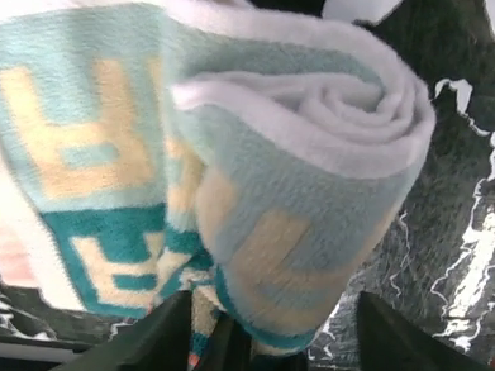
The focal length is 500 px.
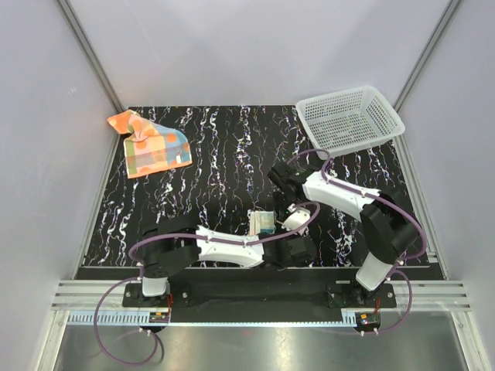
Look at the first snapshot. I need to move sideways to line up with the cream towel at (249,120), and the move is 0.4 cm left.
